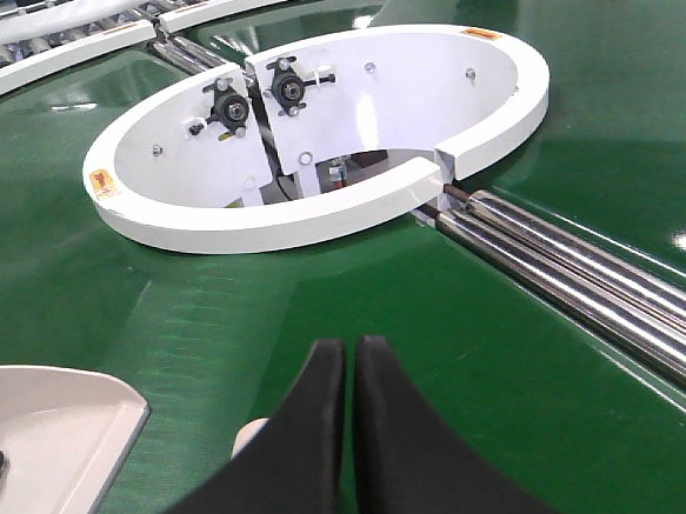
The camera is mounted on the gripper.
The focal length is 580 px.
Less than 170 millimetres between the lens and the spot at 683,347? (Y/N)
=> N
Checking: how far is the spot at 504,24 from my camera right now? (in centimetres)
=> 107.3 centimetres
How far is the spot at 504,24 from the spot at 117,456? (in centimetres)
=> 98.2 centimetres
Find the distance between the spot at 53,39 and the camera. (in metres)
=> 1.796 metres
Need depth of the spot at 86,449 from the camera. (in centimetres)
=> 43.7 centimetres
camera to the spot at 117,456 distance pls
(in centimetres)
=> 42.7 centimetres
